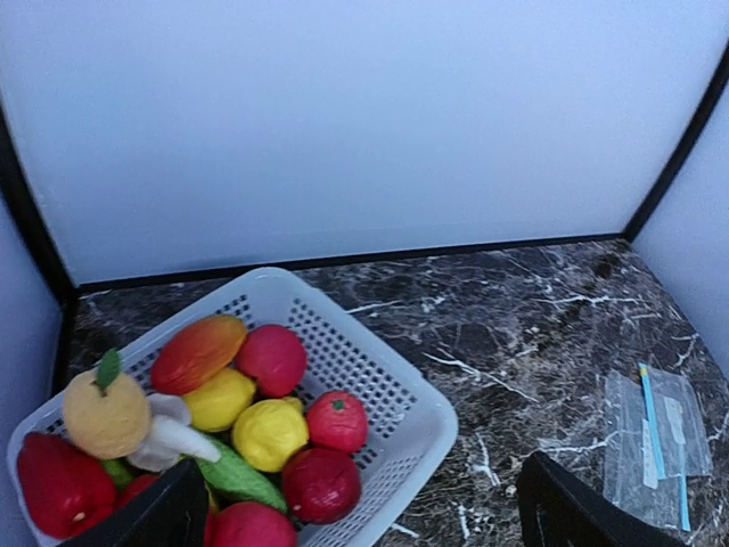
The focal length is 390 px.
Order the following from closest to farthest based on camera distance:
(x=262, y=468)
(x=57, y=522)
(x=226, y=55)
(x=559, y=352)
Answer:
(x=57, y=522) → (x=262, y=468) → (x=226, y=55) → (x=559, y=352)

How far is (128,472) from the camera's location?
0.27m

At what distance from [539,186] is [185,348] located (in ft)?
2.00

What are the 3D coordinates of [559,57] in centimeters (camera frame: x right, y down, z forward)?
(29.3, -31.0, 44.5)

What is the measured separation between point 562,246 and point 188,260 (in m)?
0.68

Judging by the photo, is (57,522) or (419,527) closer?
(57,522)

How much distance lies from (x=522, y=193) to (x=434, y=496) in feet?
1.66

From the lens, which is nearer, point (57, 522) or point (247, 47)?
point (57, 522)

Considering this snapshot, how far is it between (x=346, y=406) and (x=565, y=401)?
32.3 centimetres

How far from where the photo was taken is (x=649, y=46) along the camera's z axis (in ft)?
1.47

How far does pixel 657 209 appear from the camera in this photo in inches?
29.53

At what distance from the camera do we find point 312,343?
16.20 inches

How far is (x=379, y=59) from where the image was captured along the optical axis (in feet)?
1.31

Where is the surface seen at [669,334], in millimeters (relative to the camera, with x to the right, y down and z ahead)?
(616, 115, 587)

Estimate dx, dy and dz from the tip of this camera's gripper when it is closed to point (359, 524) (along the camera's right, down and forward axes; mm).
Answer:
(1, 142, 173)

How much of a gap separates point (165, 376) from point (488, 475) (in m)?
0.35

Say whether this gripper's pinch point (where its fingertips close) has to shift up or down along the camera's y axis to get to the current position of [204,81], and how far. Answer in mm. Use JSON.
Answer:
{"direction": "up", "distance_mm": 261}

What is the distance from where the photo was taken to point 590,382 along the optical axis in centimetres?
49.3

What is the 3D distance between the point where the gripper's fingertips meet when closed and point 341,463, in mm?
246

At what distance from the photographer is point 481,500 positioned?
36.6cm

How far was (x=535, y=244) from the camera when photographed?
2.292ft

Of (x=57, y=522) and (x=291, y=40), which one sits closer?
(x=57, y=522)

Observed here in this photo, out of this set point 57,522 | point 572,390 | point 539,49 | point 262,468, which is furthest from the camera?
point 572,390

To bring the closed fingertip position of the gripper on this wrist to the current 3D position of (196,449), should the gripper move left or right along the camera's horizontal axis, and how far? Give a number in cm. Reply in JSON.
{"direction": "left", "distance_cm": 13.5}

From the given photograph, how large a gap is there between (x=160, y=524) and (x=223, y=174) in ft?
1.45

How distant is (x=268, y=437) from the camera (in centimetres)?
32.1

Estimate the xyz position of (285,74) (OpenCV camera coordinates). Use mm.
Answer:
(-76, -219, 385)
